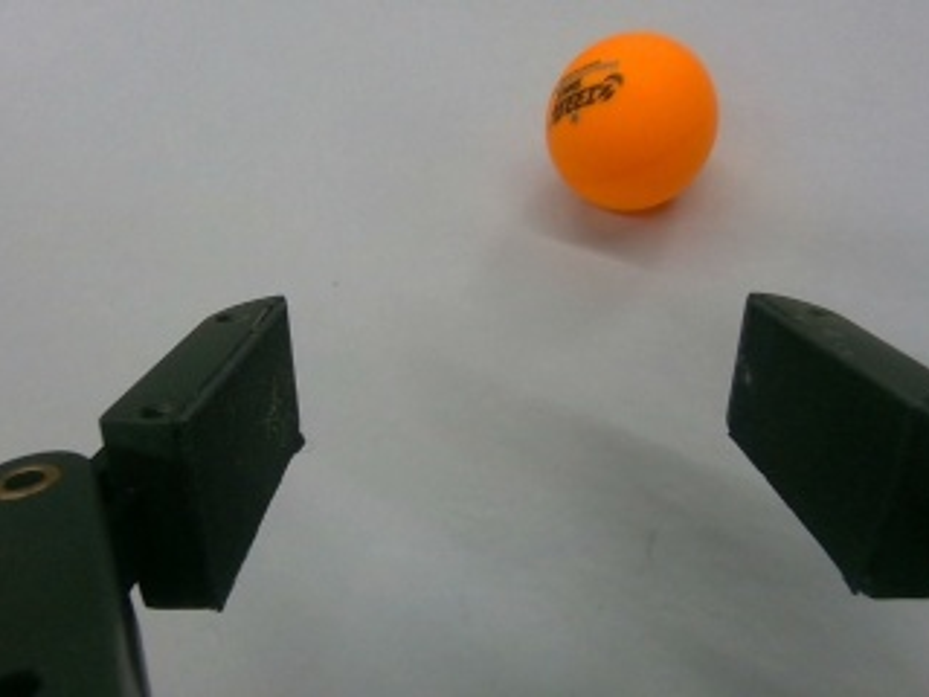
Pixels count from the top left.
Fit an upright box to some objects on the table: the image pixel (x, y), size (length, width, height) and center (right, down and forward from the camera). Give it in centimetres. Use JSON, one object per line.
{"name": "orange ping pong ball", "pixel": [631, 120], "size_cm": [3.6, 2.6, 3.9], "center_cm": [3.8, -4.7, 14.7]}

